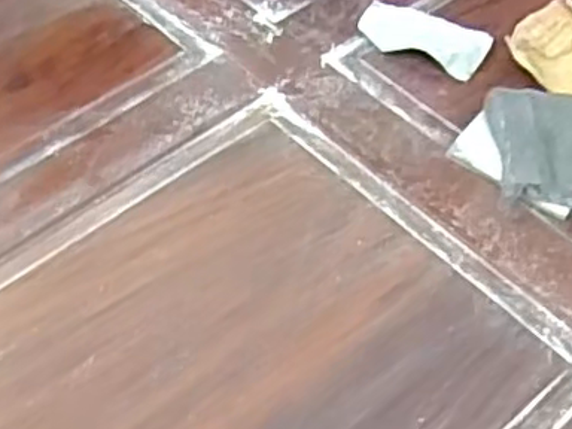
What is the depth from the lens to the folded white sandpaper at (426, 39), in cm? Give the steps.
Edges: (359, 18), (484, 61)
True size across the line of sight ≈ 11.4 cm
Size in the image = √((484 − 359)² + (61 − 18)²) = 132 px
Focal length ≈ 860 px
Depth = focal length × true size / size in the image = 860 × 11.4 / 132 = 74.3 cm
